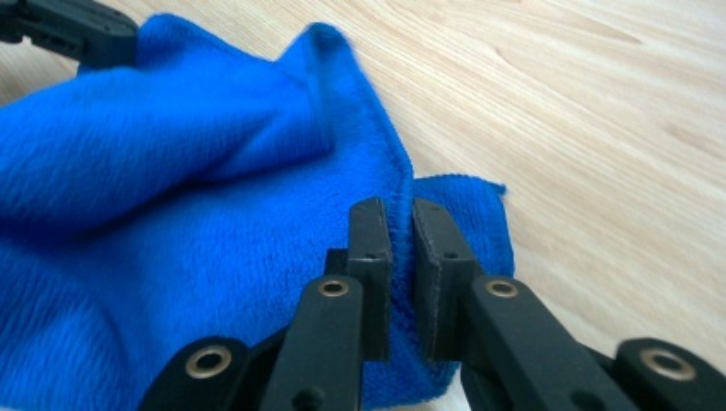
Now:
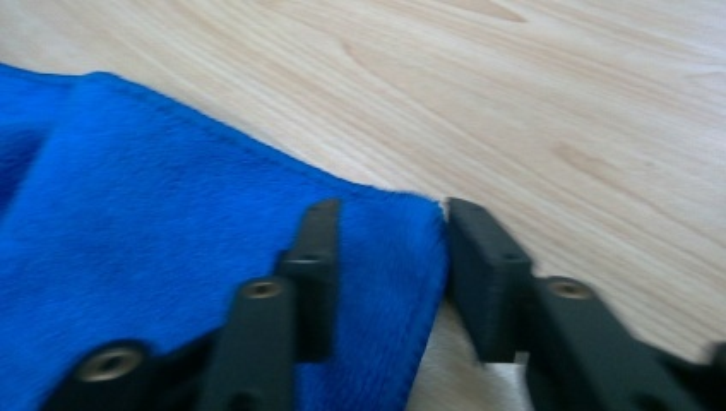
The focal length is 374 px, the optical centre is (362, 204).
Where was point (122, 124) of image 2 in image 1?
[346, 81]
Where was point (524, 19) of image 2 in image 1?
[642, 42]
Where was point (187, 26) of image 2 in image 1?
[379, 30]
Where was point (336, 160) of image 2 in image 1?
[493, 120]
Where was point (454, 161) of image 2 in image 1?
[584, 129]
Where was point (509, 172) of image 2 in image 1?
[628, 139]
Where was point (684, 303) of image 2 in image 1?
out of view
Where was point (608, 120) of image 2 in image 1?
[714, 113]
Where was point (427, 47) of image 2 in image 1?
[561, 55]
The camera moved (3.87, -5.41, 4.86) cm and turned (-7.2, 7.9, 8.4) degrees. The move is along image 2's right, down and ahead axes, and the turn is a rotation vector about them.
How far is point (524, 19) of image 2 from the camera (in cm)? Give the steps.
Same point in image 1: (642, 42)
Lens distortion: small
Corrected for the turn = (642, 42) rotated by (7.2, -7.9, -8.4) degrees = (556, -36)
Shift in y = -36 − 19 = -55 px
Pixels from centre = -36 − 204 = -240 px
Depth = (focal length × move down − pixels from centre × move ahead) ÷ shift = (374 × (-5.41) − (-240) × 4.86) ÷ (-55) = (-2023.34 − (-1166.4)) ÷ (-55) = -856.94 ÷ (-55) = 15.6 cm
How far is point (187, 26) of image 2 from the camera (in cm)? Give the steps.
Same point in image 1: (379, 30)
Lens distortion: small
Corrected for the turn = (379, 30) rotated by (7.2, -7.9, -8.4) degrees = (295, -29)
Shift in x = 295 − 187 = 108 px
Pixels from centre = 295 − 362 = -67 px
Depth = (focal length × move right − pixels from centre × move ahead) ÷ shift = (374 × 3.87 − (-67) × 4.86) ÷ 108 = (1447.38 − (-325.62)) ÷ 108 = 1773 ÷ 108 = 16.4 cm
